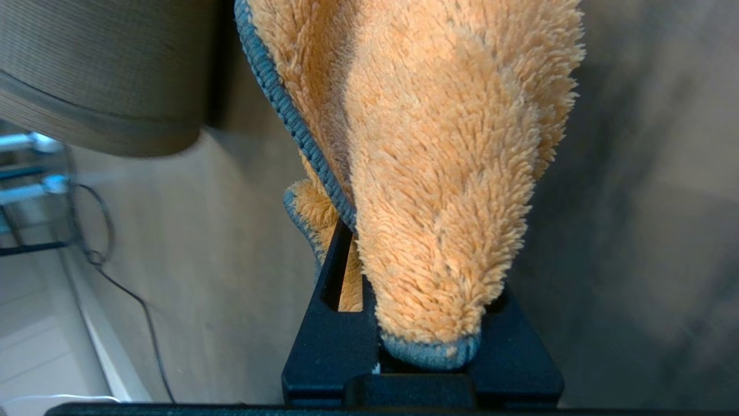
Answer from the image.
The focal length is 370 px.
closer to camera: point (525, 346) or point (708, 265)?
Point (525, 346)

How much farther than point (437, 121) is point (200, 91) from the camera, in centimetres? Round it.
Around 17 centimeters

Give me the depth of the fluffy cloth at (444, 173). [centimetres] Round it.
Around 6 centimeters

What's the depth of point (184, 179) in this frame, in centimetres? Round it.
Around 37 centimeters

